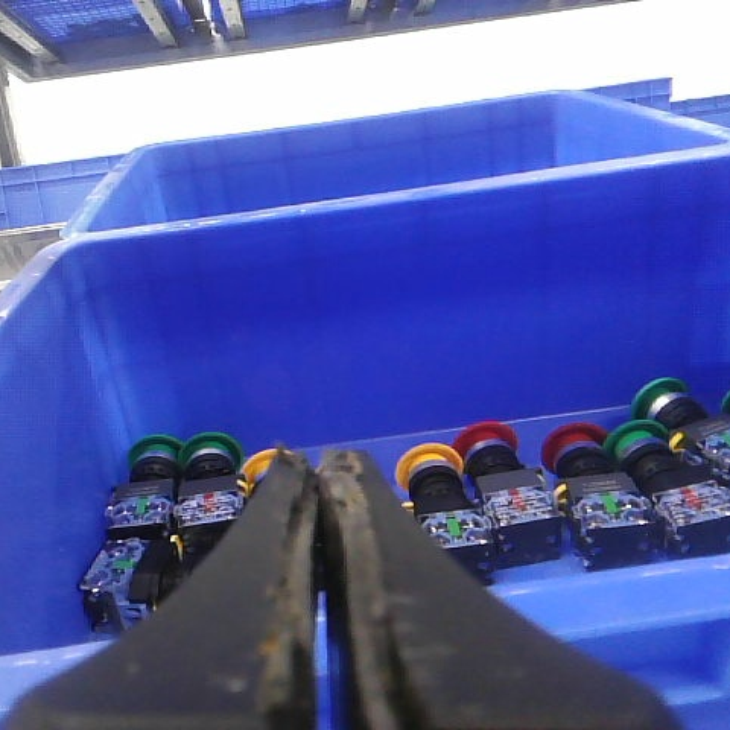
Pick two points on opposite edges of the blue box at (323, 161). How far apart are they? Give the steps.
Real size: about 42.7 cm
Edge pixels: (91, 193), (668, 115)
Apparent size = sqrt((668 - 91)^2 + (193 - 115)^2) = 582 px
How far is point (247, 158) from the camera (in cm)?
72.7
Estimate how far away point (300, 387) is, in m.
0.464
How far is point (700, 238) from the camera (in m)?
0.443
